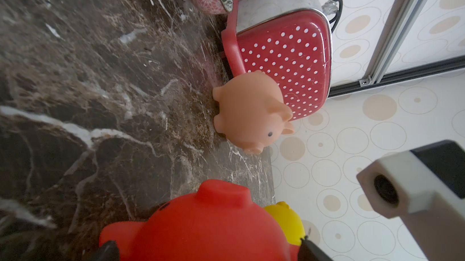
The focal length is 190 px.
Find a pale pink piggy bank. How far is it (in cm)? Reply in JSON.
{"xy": [253, 117], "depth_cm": 26.6}
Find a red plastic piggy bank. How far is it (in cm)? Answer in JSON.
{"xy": [210, 257], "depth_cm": 8.3}
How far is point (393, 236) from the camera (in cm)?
65.4
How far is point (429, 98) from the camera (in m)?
0.701
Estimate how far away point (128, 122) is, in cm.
14.6
